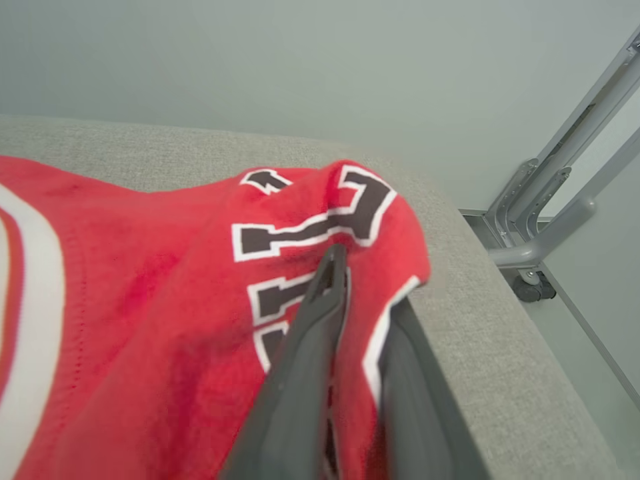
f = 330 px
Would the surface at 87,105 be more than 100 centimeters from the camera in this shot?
no
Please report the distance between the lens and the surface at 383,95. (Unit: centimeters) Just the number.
50.1
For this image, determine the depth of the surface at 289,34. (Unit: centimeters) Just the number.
42.2
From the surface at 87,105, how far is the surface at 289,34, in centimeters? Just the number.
28.5
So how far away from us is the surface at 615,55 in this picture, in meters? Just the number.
0.477
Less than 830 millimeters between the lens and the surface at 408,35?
yes
